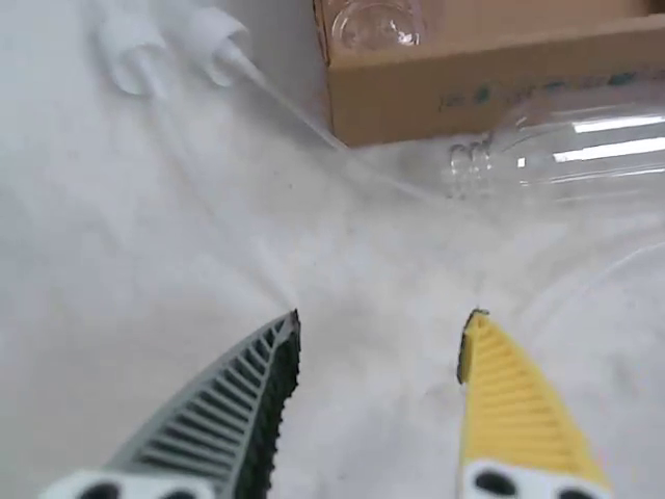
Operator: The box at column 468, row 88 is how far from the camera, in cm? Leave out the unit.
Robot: 15.9
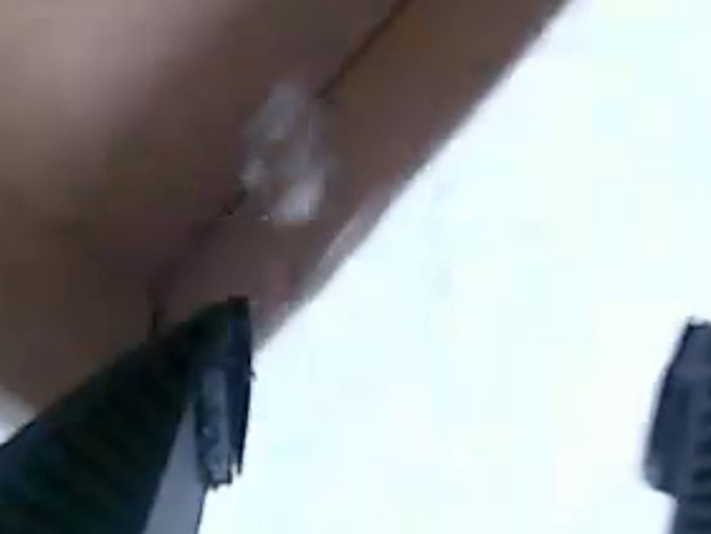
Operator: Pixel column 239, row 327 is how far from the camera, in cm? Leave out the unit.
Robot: 13.5
